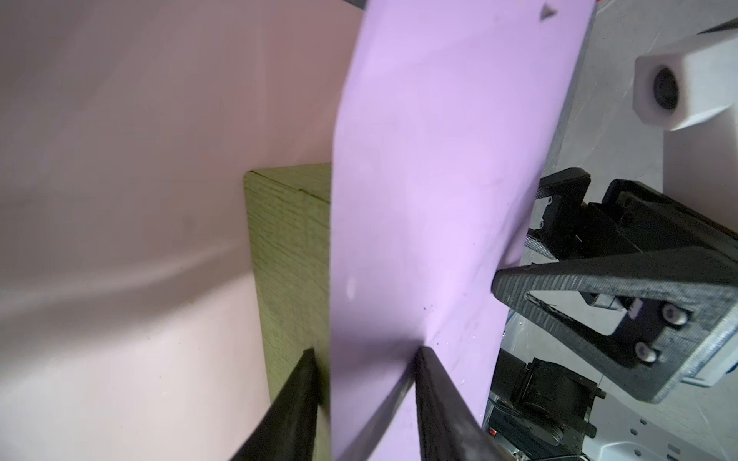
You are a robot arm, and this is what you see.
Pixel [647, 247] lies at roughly 13.4 cm from the camera.
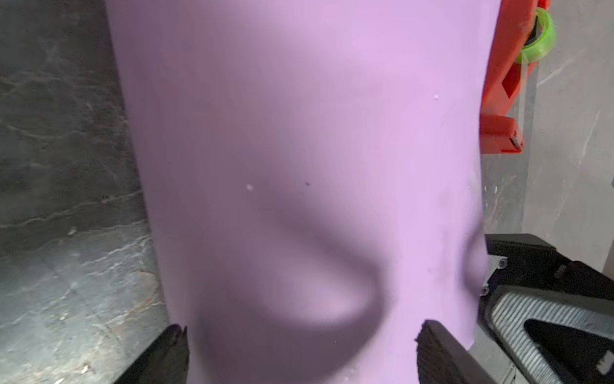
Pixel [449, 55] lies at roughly 8.8 cm from the camera.
